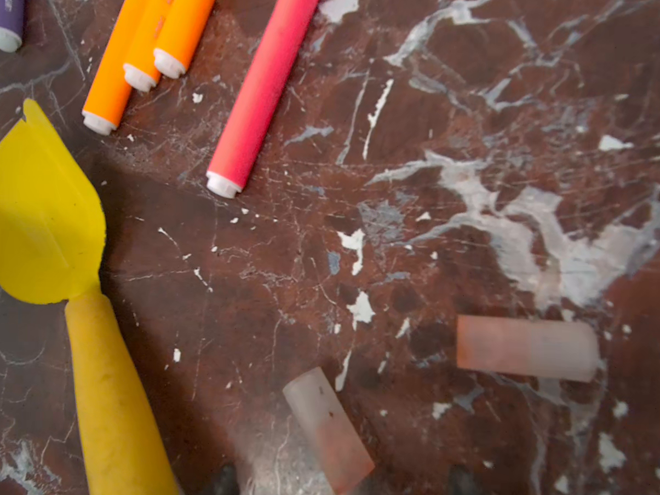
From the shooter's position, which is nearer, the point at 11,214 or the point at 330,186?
the point at 330,186

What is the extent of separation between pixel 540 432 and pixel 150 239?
0.172 metres

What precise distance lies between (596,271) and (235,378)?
0.427 ft

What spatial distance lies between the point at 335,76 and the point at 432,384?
0.121m

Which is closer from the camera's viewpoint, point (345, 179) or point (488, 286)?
point (488, 286)

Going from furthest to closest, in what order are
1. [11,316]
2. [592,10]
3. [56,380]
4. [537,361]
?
[11,316] > [56,380] > [592,10] > [537,361]

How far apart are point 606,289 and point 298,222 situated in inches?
4.19

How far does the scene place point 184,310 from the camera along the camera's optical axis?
16.1 centimetres

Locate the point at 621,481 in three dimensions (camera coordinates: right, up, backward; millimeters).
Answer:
(81, -61, -97)

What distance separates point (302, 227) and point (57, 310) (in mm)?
136

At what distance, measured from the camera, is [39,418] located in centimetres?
17.6

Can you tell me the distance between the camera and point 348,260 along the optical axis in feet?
0.458

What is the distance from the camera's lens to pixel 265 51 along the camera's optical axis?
15.8 centimetres

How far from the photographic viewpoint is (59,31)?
23.8cm

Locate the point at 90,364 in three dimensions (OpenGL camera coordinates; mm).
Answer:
(-93, -43, -143)

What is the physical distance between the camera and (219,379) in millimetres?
147

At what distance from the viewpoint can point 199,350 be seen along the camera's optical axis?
6.05 inches

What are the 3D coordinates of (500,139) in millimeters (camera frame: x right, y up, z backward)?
(59, 35, -130)

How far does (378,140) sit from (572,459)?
11.7 cm

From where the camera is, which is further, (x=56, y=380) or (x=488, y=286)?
(x=56, y=380)

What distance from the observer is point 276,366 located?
5.52 inches

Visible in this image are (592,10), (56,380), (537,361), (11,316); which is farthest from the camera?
(11,316)

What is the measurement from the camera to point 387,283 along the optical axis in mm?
132
